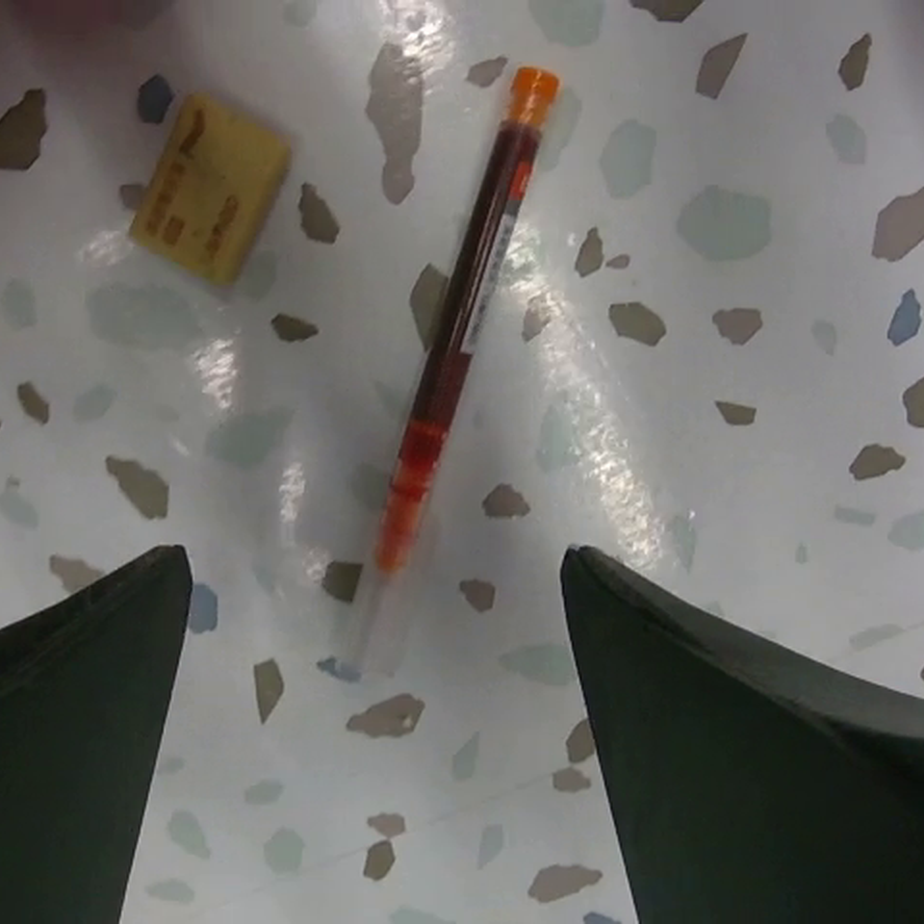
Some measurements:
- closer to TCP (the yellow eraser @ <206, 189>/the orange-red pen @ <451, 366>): orange-red pen
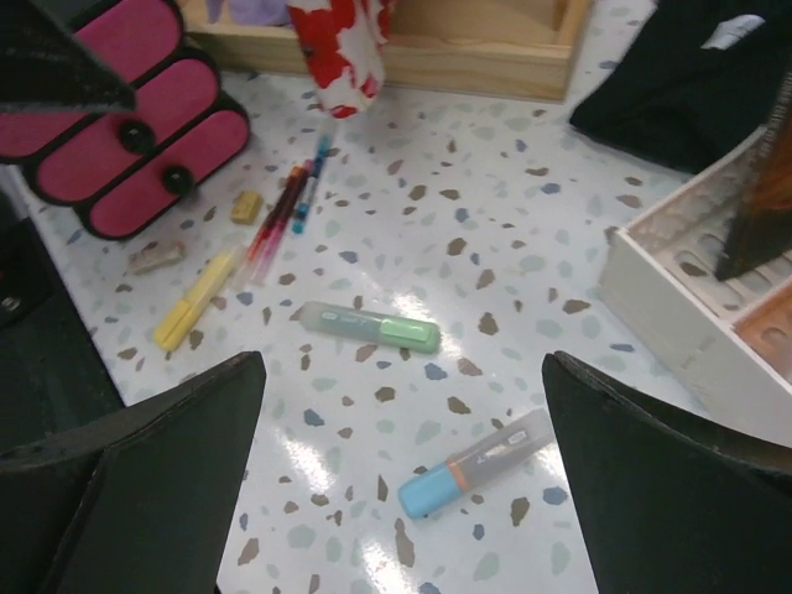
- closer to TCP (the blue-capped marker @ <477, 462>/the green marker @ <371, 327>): blue-capped marker
